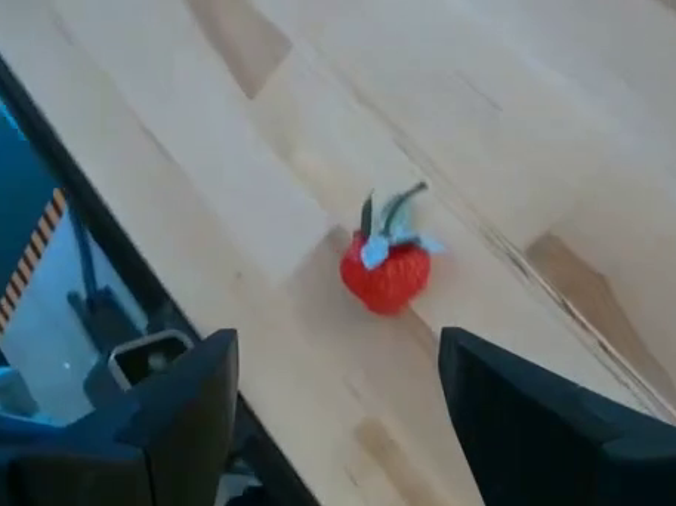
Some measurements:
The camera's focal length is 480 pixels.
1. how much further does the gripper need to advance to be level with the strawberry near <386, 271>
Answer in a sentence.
The approach-axis offset between the TCP and the strawberry near <386, 271> is 6.7 centimetres.
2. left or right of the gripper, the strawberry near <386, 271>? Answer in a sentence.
To line up with the strawberry near <386, 271>, the gripper must shift right.
